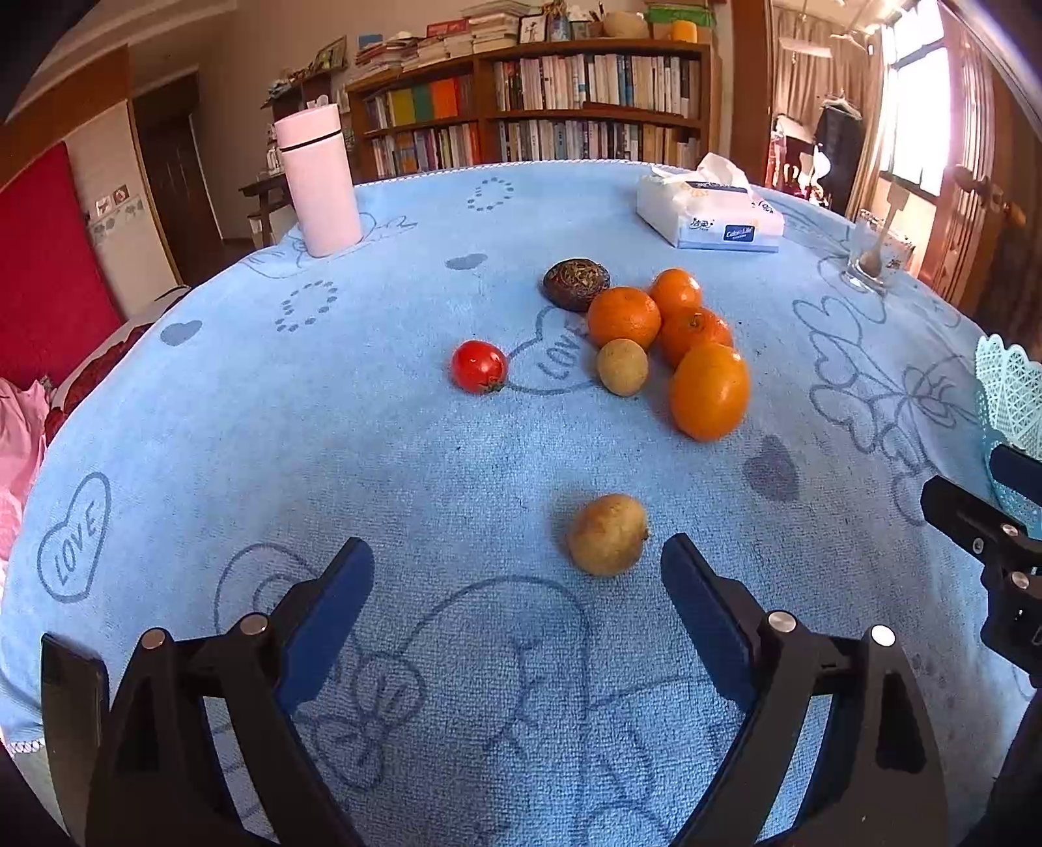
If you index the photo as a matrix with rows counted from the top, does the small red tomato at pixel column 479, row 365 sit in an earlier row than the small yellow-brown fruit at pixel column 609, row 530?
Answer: Yes
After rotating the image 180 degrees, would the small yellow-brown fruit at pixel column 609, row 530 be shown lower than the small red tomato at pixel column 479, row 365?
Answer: No
